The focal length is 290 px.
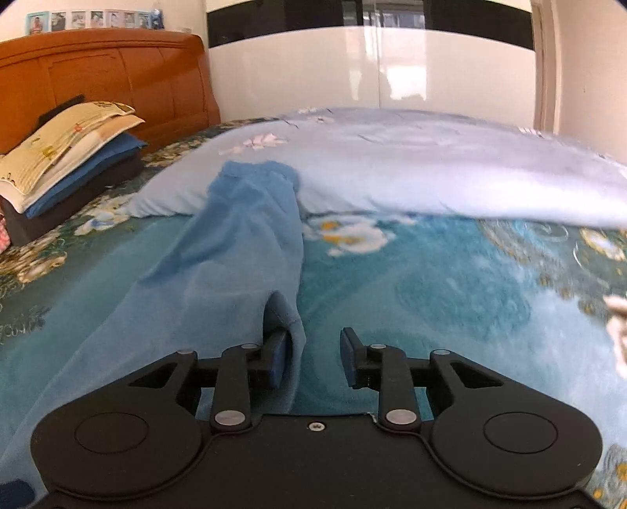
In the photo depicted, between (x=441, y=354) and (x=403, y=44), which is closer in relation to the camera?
(x=441, y=354)

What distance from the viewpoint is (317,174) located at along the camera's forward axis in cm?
36.2

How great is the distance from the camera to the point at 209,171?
0.40 m

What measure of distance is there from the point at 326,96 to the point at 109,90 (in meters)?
1.20

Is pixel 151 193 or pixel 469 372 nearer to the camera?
pixel 469 372

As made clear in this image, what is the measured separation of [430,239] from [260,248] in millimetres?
180

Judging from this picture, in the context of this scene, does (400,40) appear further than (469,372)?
Yes

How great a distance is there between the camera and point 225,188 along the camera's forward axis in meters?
0.33

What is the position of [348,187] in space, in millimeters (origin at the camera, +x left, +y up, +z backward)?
(-36, 92, -352)

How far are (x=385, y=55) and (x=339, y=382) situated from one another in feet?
5.80

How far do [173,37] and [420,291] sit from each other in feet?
5.20

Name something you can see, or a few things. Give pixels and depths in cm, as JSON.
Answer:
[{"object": "garment", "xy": [235, 243], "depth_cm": 26.7}, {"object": "pale blue quilt", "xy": [431, 165], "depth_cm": 34.3}, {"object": "orange headboard", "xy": [118, 78], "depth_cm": 73.1}]

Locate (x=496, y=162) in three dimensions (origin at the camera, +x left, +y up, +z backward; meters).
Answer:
(-0.257, 0.144, -0.349)

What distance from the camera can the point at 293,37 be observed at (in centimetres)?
134.8

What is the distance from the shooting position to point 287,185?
12.85 inches

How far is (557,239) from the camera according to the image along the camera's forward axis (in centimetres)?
27.3

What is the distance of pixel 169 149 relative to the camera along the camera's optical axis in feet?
3.15

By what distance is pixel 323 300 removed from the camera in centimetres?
23.5
